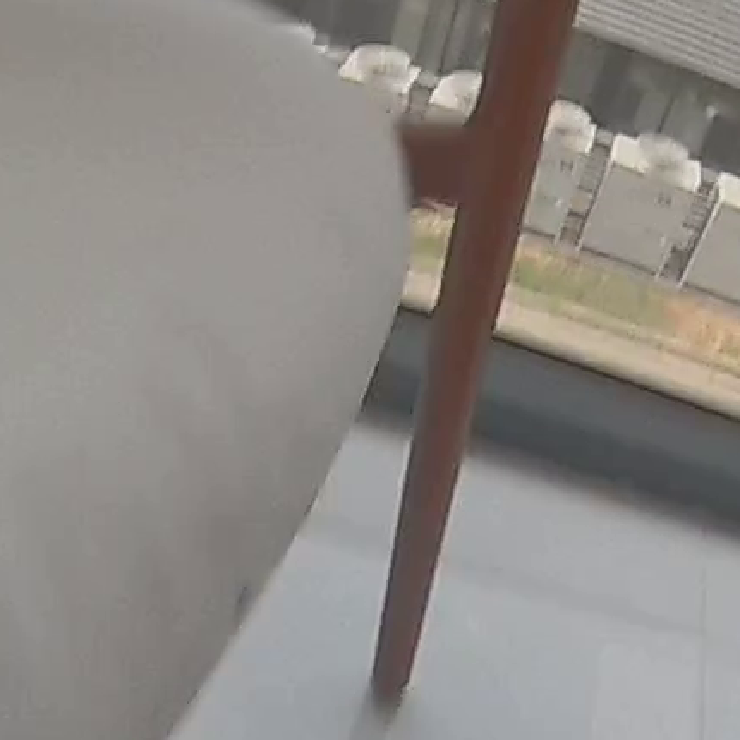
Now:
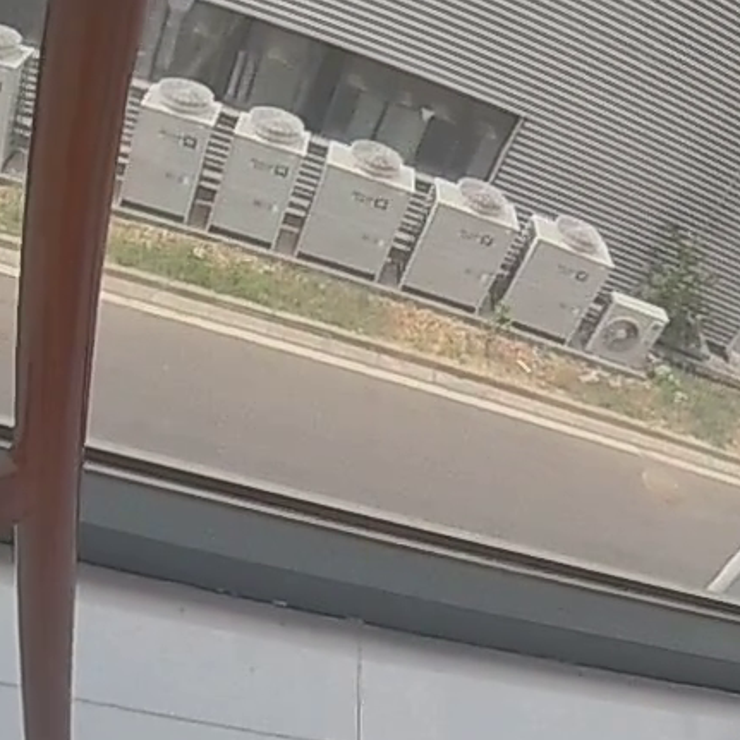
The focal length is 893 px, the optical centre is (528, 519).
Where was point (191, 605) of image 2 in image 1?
[541, 485]
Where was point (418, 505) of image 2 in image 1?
out of view
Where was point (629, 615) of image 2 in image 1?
out of view
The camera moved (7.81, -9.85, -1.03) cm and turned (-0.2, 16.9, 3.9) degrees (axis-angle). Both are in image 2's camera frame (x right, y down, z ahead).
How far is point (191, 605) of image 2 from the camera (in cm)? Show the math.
Match in image 1: (541, 485)
Lens distortion: too large to triangulate
Depth by eye: about 73.9 cm
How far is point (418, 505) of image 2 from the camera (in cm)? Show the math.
Match in image 1: out of view, so can't triangulate
Depth by eye: about 87.1 cm
